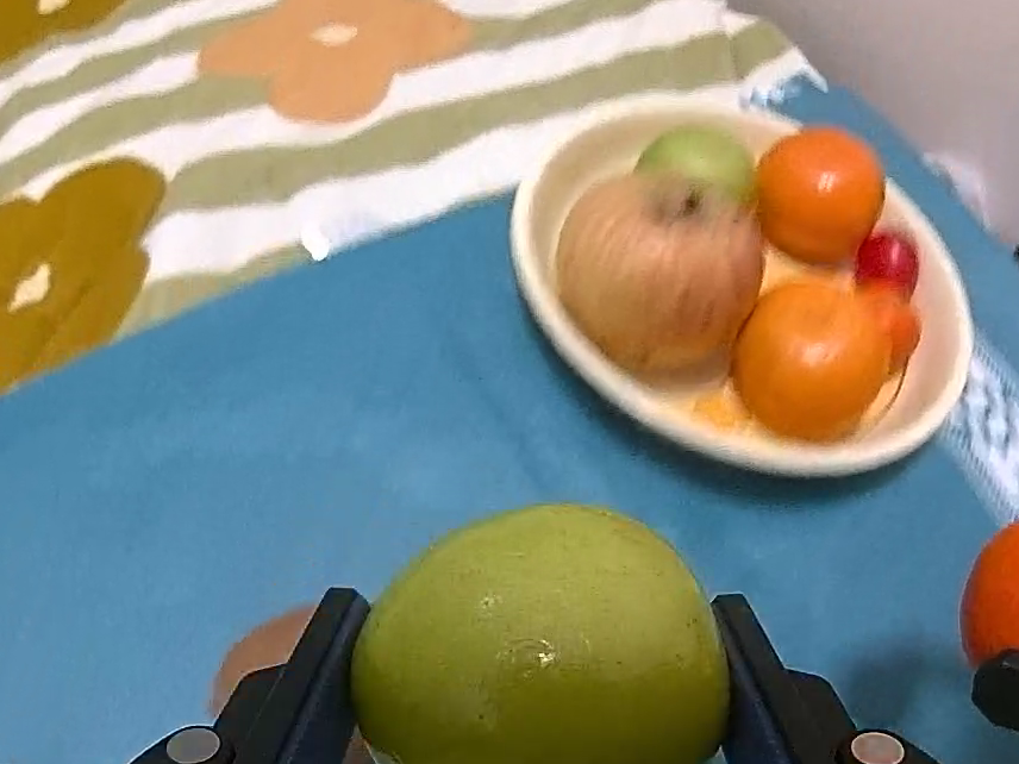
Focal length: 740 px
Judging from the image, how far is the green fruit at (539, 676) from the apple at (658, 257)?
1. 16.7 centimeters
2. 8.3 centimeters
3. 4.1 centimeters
1
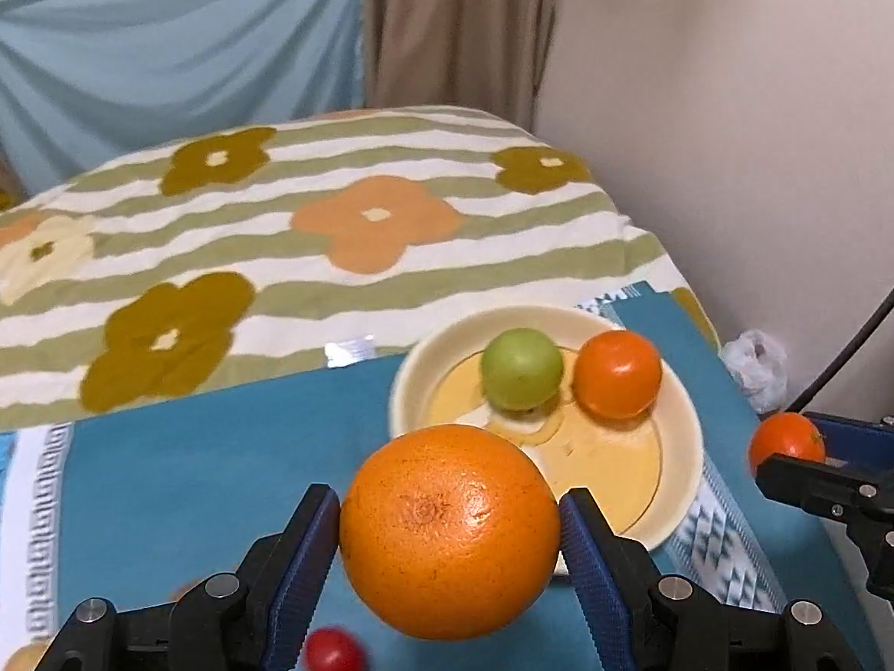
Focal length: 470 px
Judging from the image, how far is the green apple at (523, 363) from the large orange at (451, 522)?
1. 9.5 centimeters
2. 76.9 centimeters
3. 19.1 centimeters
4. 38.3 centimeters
3
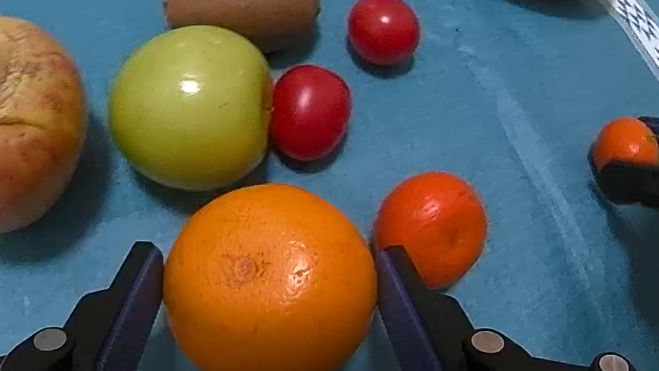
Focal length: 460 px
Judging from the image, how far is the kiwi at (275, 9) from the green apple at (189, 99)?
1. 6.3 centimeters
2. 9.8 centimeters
1
